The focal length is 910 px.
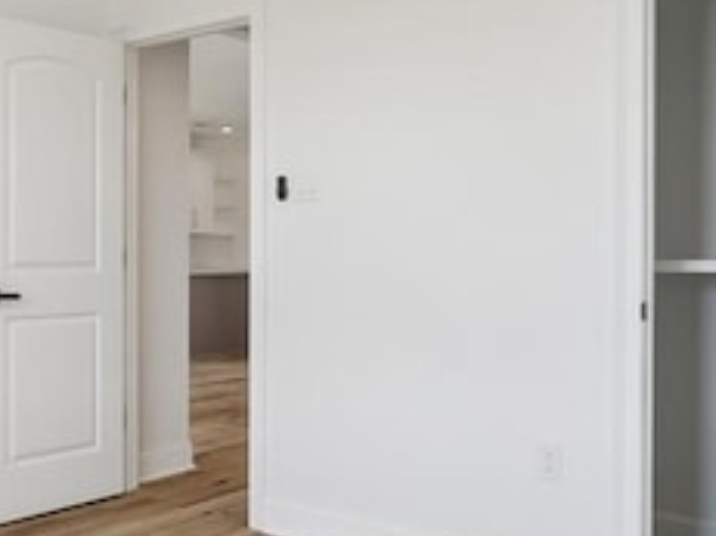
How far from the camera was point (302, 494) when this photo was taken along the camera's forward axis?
11.6 ft

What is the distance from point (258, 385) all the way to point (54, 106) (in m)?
1.46

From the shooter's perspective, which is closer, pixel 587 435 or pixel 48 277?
pixel 587 435

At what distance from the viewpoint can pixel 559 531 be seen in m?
2.98

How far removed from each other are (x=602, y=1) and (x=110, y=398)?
2539mm

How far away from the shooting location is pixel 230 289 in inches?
375

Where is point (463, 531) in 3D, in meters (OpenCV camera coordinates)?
(0.33, 0.89, 3.16)

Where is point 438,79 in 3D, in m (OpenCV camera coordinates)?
(0.25, -0.65, 3.20)

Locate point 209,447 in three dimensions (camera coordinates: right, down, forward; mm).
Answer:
(-864, 1020, 5054)

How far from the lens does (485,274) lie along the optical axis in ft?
10.2

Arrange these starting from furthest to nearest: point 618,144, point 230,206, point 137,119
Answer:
point 230,206 → point 137,119 → point 618,144

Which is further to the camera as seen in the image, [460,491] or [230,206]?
[230,206]

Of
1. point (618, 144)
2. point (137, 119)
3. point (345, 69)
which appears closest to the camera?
point (618, 144)

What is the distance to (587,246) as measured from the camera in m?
2.93

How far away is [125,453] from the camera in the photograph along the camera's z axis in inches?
160

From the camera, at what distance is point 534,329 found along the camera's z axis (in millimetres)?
3026

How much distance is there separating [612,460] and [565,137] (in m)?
1.00

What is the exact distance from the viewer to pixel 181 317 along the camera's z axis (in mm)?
4536

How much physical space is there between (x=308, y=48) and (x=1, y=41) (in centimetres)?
124

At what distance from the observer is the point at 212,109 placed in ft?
29.0

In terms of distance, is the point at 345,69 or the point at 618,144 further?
the point at 345,69

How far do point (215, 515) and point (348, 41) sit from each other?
1.99m

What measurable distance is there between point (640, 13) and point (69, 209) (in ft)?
7.58
